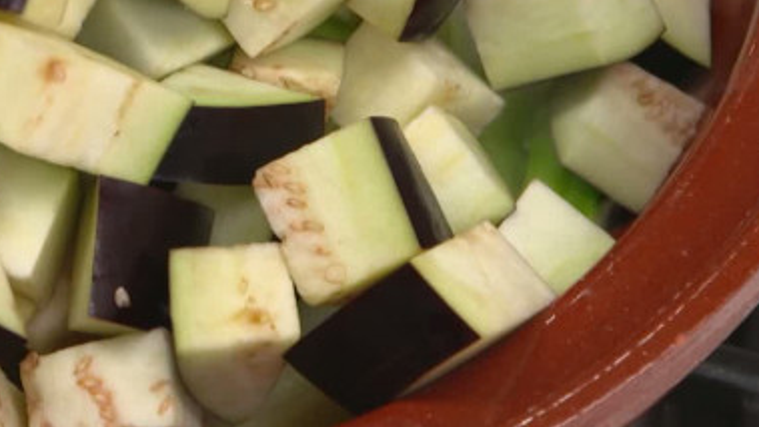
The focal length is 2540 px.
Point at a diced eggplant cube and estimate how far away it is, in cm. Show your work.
Location: (421, 321)
Endpoints: (309, 379), (527, 263)
Size in the image = √((527 − 309)² + (379 − 263)²) = 247 px
Actual size ≈ 3.5 cm
Depth = focal length × actual size ÷ size in the image = 2540 × 3.5 ÷ 247 = 36.0 cm
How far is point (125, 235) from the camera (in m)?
0.371
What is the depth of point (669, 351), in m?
0.361
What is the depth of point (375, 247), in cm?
37.0
